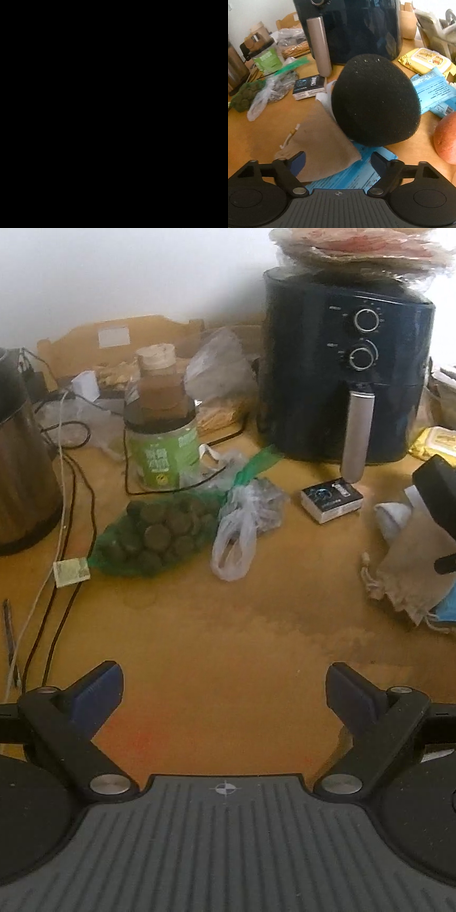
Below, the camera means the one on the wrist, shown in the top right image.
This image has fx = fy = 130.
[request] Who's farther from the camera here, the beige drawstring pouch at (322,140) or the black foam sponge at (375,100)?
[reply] the beige drawstring pouch
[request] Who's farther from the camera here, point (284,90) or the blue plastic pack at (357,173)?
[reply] point (284,90)
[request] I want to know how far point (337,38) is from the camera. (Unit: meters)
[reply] 0.240m
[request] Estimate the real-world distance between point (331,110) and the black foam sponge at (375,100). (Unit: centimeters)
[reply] 5.9cm
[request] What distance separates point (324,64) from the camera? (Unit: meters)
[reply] 0.244m
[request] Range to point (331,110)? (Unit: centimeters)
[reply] 17.0cm
